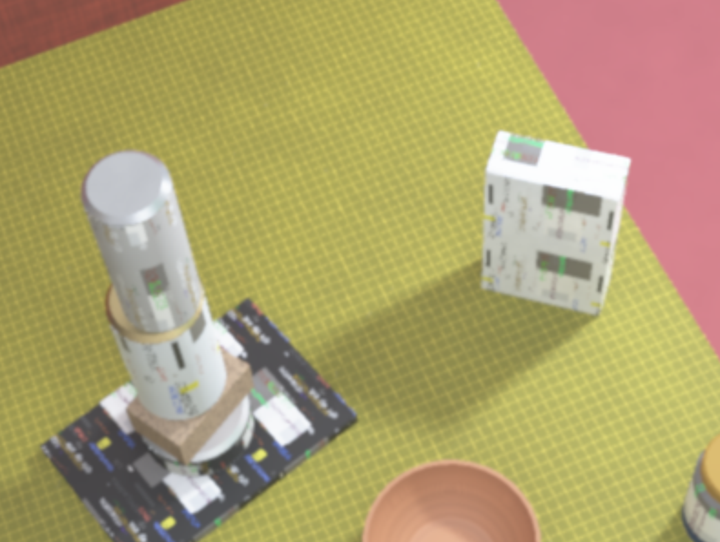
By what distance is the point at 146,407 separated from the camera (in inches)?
43.28

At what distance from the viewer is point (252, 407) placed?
1183 millimetres

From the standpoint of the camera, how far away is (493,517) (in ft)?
3.689

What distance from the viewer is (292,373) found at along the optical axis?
3.926ft

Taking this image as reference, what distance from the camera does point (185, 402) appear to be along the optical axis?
1.075m

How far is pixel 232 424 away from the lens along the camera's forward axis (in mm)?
1137

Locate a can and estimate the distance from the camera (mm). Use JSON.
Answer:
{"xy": [143, 239], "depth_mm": 903}

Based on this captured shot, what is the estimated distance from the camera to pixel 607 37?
2.392 meters
